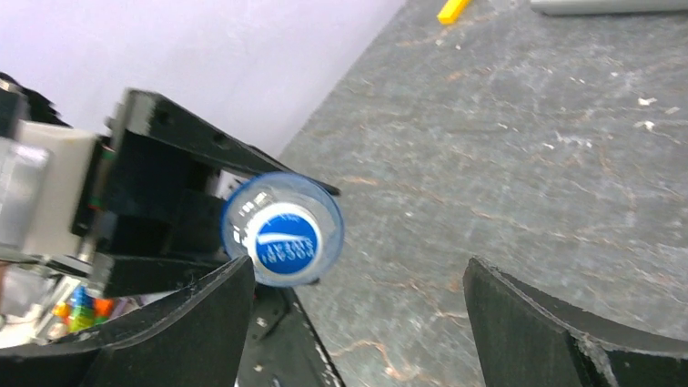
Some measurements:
**how far forward along the gripper's pointing direction is the blue-labelled bottle at (283, 219) relative to the finger tips
Report lengths in centimetres. Just the number.**
1.5

**what's the side-to-side gap from the fingers to the blue-labelled bottle at (283, 219)
Report lengths in centimetres.**
left by 2.9

